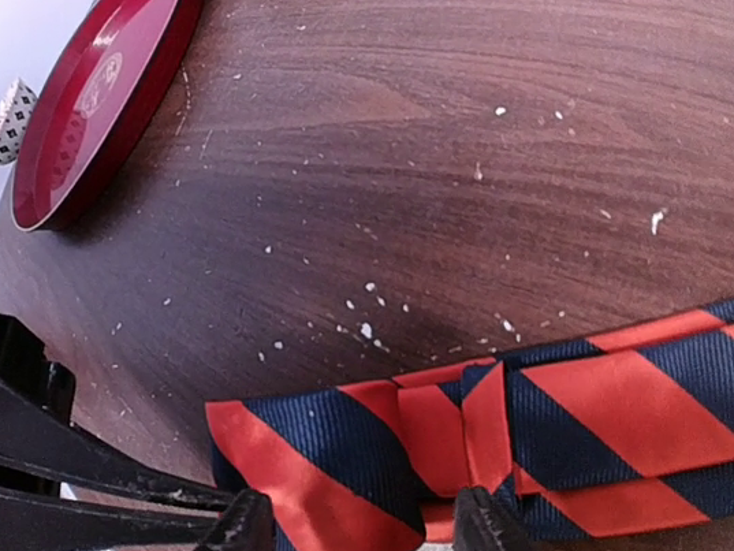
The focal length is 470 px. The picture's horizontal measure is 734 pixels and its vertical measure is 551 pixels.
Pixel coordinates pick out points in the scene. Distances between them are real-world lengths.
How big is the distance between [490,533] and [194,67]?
303 millimetres

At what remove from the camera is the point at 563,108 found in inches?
5.57

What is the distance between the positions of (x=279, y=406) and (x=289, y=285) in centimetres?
7.8

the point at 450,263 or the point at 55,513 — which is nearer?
the point at 55,513

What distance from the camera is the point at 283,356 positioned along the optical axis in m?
0.177

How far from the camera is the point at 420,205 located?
6.37 inches

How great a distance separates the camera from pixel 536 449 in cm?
11.0

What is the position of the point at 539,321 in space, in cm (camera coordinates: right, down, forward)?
(5.1, 1.4, 13.2)

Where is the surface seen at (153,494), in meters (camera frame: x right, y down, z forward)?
(-0.055, 0.057, 0.103)

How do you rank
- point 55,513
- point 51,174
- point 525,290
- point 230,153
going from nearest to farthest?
point 55,513 → point 525,290 → point 230,153 → point 51,174

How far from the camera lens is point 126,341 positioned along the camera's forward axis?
0.783 ft

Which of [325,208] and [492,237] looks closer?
[492,237]

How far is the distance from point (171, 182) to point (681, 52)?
25.7 cm

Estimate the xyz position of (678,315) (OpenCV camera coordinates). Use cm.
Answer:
(8.7, 1.2, 11.0)

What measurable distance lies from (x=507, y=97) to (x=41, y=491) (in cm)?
21.4

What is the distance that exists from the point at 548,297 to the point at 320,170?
10.7 cm

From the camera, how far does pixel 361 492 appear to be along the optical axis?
0.343 feet

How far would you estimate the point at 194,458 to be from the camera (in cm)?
19.1

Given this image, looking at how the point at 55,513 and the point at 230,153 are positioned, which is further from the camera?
the point at 230,153

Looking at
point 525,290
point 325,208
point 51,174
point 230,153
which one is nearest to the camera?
point 525,290

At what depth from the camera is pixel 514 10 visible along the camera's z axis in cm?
15.9

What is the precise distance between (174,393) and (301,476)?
0.423 feet

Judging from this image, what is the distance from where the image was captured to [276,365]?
17.8 centimetres
